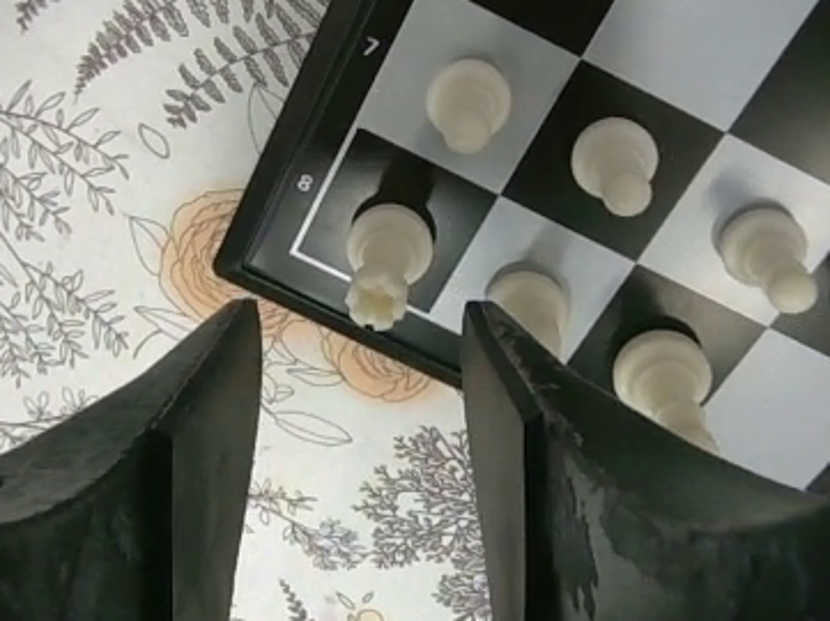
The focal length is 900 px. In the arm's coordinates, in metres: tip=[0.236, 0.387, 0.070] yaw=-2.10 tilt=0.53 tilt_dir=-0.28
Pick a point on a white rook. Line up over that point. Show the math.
White rook: at (385, 258)
Spot straight below the gripper: (368, 289)
Error right in the image ≈ 0.001 m
Error up in the image ≈ 0.000 m
Image right, in the arm's axes = (cos(yaw), sin(yaw)) = (cos(-2.10), sin(-2.10)) = (-0.505, -0.863)
Image up, in the arm's axes = (-sin(yaw), cos(yaw)) = (0.863, -0.505)
Move = error right * image right + error up * image up = 0.001 * (-0.505, -0.863) + 0.000 * (0.863, -0.505) = (-0.001, -0.001) m
Target = tip + move = (0.236, 0.387) + (-0.001, -0.001) = (0.235, 0.386) m
Length of the move = sqrt((-0.001)^2 + (-0.001)^2) = 0.001 m
Lined up before the move (within 0.02 m)? 0.001 < 0.02, so yes
